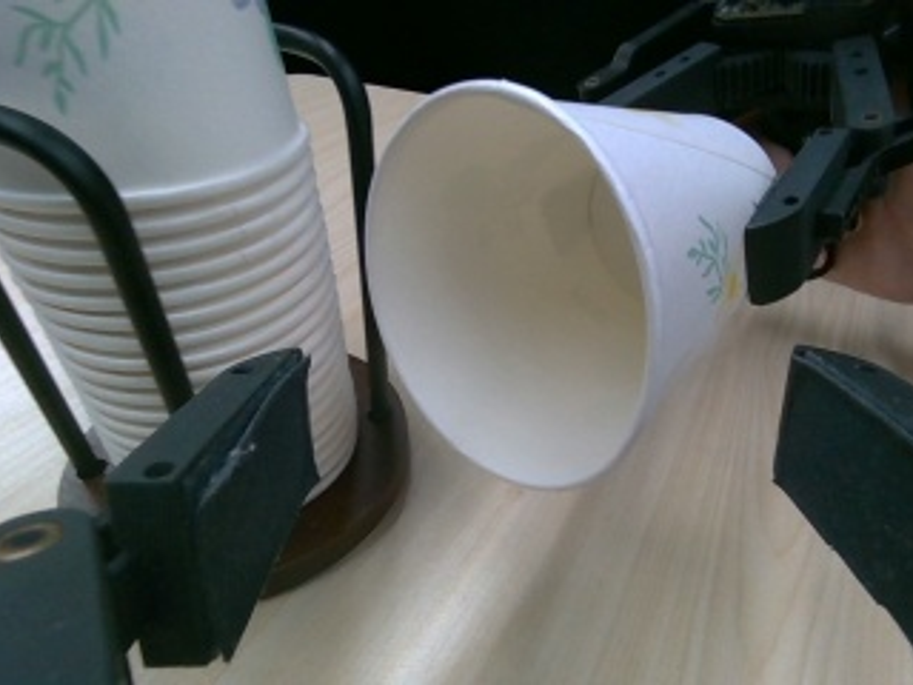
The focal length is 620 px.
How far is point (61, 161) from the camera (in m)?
0.100
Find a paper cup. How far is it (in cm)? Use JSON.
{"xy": [557, 212], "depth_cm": 16.4}
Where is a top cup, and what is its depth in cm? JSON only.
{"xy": [112, 67], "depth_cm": 10.7}
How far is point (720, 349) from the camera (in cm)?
27.0
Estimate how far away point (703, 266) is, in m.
0.109
